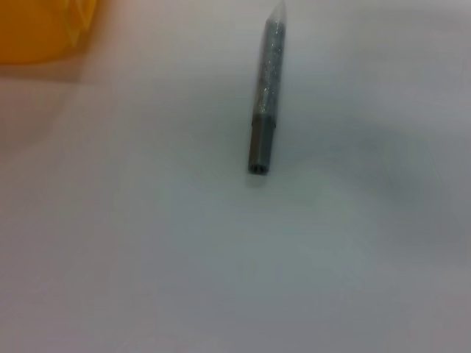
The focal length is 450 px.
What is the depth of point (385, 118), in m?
0.27
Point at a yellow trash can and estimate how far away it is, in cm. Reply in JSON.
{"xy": [37, 30], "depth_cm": 25.4}
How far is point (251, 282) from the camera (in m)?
0.22
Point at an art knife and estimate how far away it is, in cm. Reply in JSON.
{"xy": [264, 110], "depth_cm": 26.4}
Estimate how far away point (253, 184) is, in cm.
24.5
